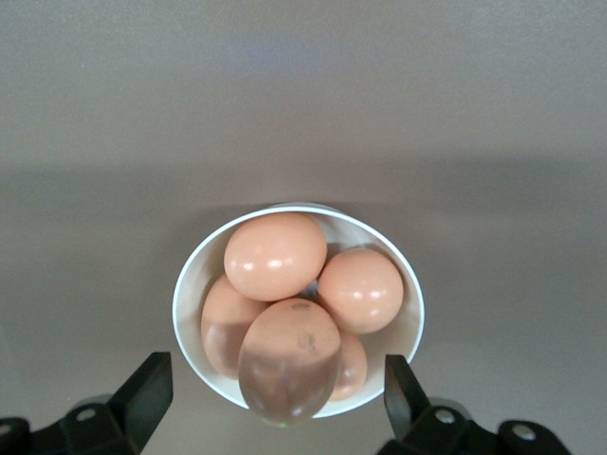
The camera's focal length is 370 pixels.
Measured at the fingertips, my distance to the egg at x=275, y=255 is 4.9 cm.
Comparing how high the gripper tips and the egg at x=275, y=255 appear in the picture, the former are lower.
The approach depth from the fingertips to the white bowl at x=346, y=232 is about 2.6 cm.
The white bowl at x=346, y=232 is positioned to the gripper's right.
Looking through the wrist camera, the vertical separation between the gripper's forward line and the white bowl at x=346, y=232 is 5.5 cm up.
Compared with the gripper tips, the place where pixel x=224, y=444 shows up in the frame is lower.
